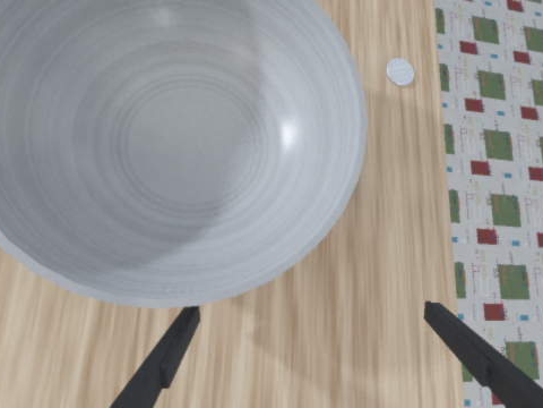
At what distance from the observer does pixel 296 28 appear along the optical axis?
0.459ft

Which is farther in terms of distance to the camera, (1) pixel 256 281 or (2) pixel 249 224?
(2) pixel 249 224

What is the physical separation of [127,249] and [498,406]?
4.615ft

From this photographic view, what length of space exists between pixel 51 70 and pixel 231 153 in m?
0.086

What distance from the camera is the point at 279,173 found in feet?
0.502

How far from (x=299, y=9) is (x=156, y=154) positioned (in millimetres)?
98

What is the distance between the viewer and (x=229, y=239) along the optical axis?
0.137 metres

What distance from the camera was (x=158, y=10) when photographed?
144 millimetres

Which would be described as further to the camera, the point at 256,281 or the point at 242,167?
the point at 242,167

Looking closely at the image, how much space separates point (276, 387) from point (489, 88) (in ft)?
5.176

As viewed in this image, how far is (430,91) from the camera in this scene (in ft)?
0.627

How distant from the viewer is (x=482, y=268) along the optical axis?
42.97 inches

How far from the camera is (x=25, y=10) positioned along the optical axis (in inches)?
4.58

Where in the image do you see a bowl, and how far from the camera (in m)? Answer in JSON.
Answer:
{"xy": [154, 141], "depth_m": 0.153}

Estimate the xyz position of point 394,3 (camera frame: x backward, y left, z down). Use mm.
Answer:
(-200, -85, -138)

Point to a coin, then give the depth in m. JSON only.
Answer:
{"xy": [399, 71], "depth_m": 0.188}

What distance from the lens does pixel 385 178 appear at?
0.174m

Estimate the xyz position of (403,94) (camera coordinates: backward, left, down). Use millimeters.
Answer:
(-187, -86, -71)

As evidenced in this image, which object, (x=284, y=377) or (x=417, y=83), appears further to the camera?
(x=417, y=83)
